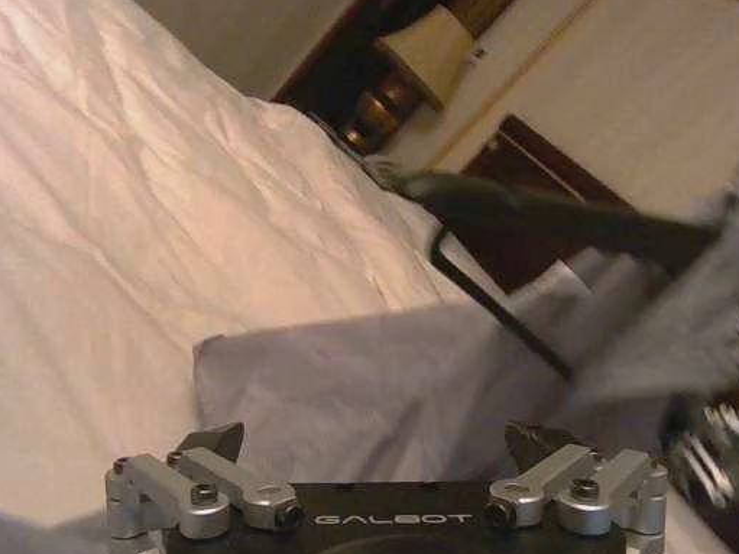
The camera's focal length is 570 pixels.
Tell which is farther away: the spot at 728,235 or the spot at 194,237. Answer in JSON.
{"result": "spot at 194,237"}
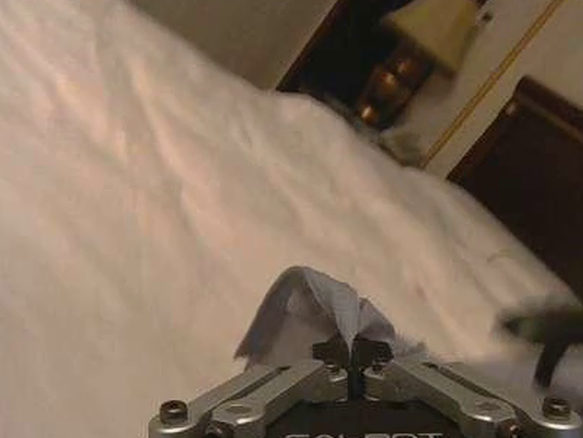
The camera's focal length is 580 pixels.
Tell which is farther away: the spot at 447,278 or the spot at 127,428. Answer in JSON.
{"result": "spot at 447,278"}
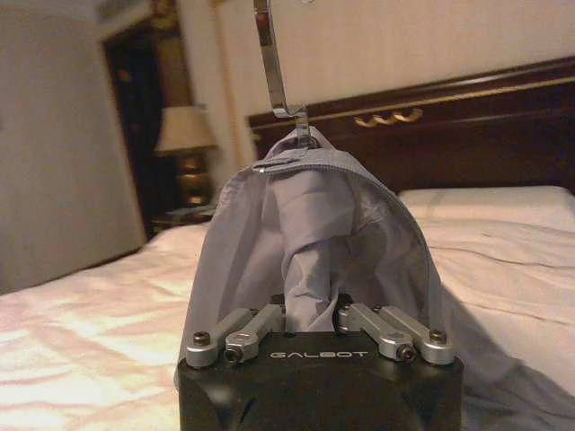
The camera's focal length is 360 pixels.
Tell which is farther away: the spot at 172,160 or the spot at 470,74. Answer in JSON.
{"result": "spot at 172,160"}
